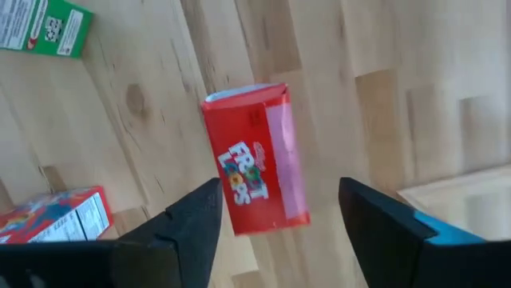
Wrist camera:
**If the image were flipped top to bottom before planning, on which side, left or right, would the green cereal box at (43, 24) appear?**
left

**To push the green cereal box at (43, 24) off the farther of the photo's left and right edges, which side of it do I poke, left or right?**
left

